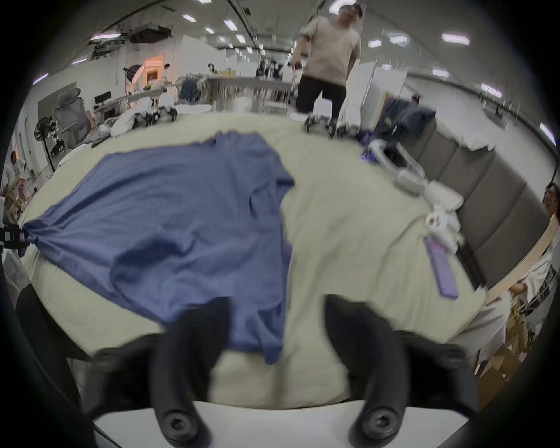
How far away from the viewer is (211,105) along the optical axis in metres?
1.97

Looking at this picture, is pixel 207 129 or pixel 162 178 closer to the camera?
pixel 162 178

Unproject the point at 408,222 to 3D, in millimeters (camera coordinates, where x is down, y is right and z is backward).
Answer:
(-6, 326, -340)

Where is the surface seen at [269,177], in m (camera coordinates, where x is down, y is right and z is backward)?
(-0.101, -0.023, -0.349)

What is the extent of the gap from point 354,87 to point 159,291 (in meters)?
4.81

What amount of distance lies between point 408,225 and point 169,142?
2.523 feet

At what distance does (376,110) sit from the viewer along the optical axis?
8.143 feet

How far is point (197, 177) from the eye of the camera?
12.50 inches

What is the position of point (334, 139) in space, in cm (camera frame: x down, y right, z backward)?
(-41.7, 26.6, -72.1)

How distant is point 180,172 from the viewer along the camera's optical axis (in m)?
0.32

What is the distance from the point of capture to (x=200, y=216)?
0.24 metres

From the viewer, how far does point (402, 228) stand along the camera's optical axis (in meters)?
0.32

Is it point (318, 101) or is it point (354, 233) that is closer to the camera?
point (354, 233)

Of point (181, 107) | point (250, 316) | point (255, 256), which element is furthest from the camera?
point (181, 107)

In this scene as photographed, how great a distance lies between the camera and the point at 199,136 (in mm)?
495

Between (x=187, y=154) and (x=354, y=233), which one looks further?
(x=187, y=154)

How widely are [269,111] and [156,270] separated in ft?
6.77

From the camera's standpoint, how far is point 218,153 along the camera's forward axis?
40.7 cm

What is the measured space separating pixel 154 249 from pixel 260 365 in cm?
18.0

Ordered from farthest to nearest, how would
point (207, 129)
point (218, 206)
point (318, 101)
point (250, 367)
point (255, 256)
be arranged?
point (318, 101) > point (207, 129) > point (218, 206) > point (255, 256) > point (250, 367)

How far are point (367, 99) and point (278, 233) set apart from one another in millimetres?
4177

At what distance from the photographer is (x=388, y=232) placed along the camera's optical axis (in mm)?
297

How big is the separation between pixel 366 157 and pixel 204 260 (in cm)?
68.9
